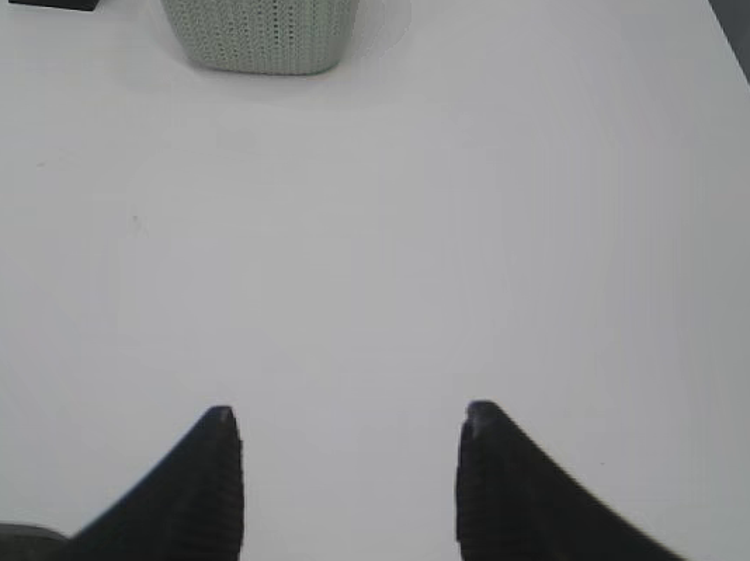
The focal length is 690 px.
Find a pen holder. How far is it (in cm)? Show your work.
Position in the image: (264, 21)
Opposite edges: (170, 21), (351, 21)
Apparent size = 351 − 170 = 181 px
Actual size ≈ 13.0 cm
Depth = focal length × actual size / apparent size = 690 × 13.0 / 181 = 49.6 cm
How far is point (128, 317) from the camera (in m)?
0.393
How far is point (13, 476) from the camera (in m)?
0.338
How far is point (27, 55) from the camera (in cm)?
52.9
